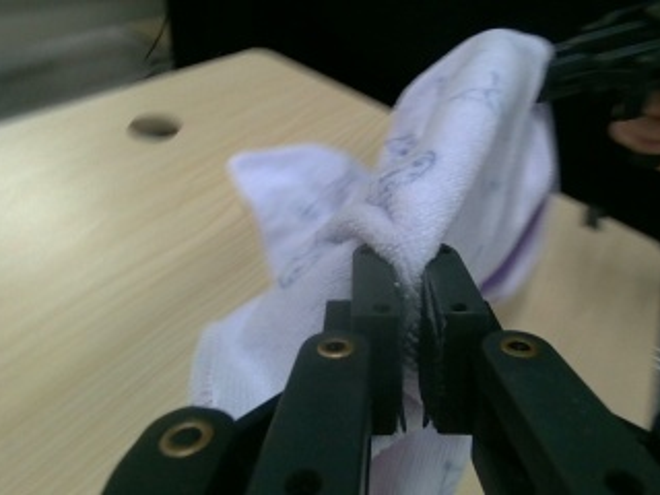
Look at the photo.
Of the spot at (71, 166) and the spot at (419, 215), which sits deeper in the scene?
the spot at (71, 166)
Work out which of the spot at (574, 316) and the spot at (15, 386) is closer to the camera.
the spot at (15, 386)
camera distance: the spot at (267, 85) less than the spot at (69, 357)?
no
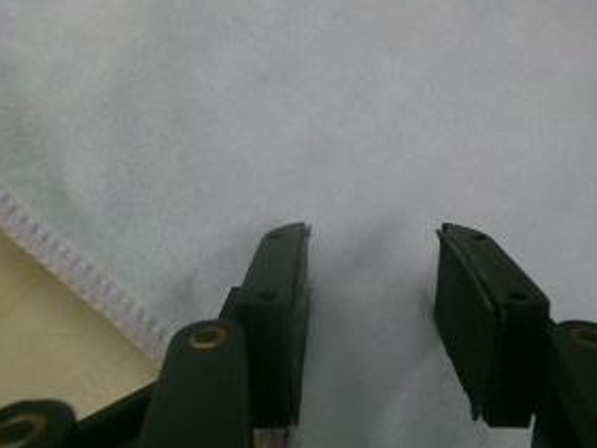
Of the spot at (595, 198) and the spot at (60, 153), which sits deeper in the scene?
the spot at (595, 198)
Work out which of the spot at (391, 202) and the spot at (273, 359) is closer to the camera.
the spot at (273, 359)
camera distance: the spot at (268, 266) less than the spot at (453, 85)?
yes
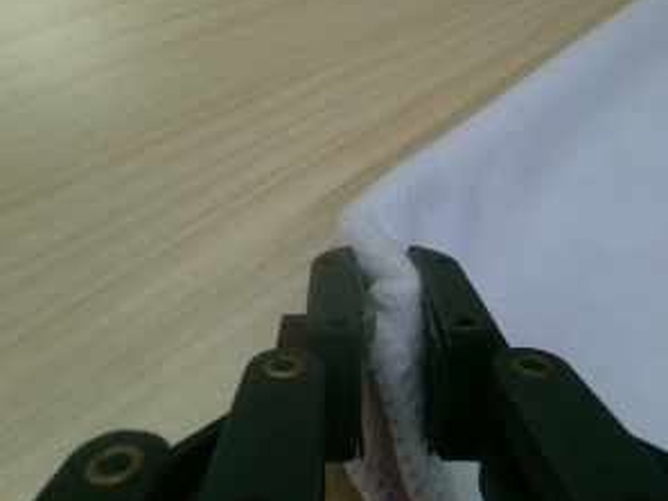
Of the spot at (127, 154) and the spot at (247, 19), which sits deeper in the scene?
the spot at (247, 19)
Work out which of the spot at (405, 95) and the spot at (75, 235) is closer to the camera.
the spot at (75, 235)
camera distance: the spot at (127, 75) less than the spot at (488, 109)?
yes
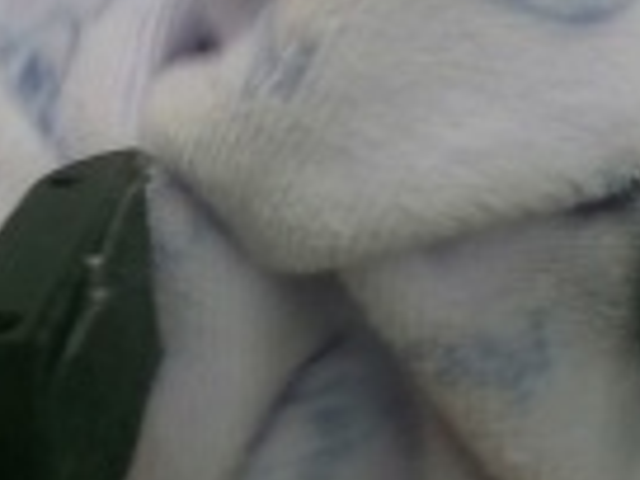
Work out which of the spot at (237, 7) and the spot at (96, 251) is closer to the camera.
the spot at (96, 251)
